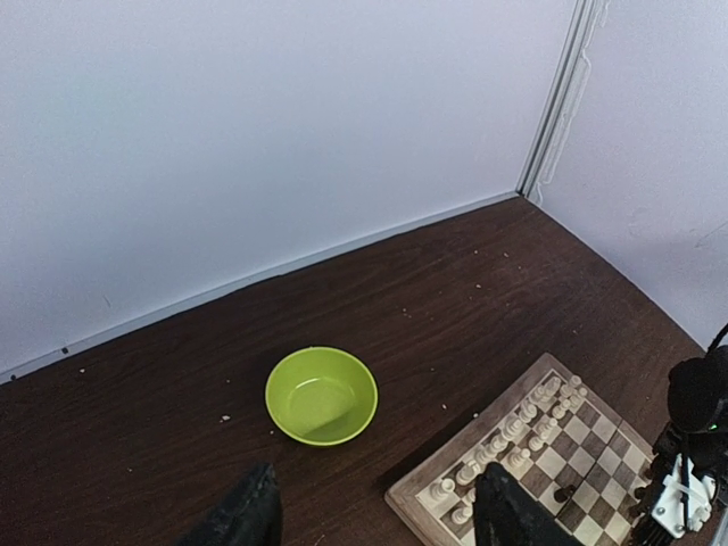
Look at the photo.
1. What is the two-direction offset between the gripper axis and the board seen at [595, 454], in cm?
right by 25.8 and down by 25.0
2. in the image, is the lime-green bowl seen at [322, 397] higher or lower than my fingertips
higher
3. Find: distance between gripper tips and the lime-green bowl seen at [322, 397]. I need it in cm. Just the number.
32.9
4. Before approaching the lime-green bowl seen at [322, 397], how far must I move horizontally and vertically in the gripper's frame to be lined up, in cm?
left by 6.1 and down by 19.6
